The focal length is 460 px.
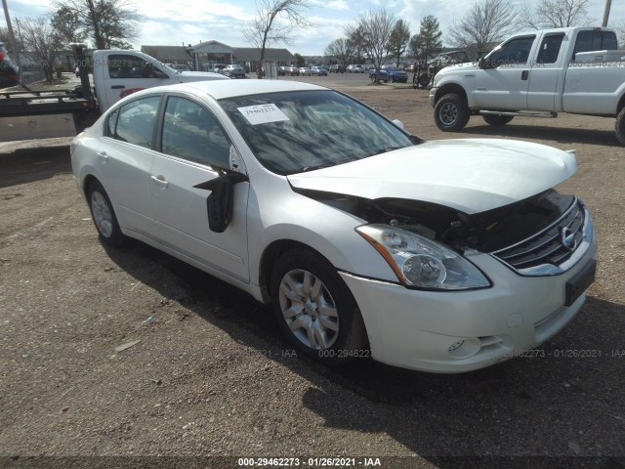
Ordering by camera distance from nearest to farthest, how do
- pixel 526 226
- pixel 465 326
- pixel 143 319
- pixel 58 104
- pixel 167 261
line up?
pixel 465 326 < pixel 526 226 < pixel 143 319 < pixel 167 261 < pixel 58 104

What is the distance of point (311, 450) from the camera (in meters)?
2.19

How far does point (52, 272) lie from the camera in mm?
4262

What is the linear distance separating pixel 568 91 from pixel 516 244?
8.69 metres

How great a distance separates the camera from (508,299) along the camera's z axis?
218 centimetres

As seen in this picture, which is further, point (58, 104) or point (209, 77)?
point (209, 77)

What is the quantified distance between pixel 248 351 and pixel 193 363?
0.35 meters

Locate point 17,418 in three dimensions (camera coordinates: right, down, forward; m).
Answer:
(-1.59, 0.99, 2.46)

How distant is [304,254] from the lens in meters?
2.59

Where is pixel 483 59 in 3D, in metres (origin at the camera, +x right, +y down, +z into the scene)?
(4.01, -4.10, 10.73)

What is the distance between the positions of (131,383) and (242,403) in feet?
2.35

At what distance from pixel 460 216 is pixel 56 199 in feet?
20.6

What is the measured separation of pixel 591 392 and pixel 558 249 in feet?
2.59

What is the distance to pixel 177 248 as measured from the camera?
360cm

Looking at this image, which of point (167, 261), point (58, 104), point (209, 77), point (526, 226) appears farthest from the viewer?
point (209, 77)

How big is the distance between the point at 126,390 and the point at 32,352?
885 mm

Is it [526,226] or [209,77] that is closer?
[526,226]

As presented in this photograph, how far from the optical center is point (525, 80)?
1005cm

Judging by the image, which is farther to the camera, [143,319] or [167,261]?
[167,261]

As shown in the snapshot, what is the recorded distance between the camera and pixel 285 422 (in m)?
2.37

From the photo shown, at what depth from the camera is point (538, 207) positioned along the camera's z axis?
2.85m

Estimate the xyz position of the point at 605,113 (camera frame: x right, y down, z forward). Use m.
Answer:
(5.82, -2.39, 9.09)

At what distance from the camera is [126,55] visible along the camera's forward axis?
11250 millimetres
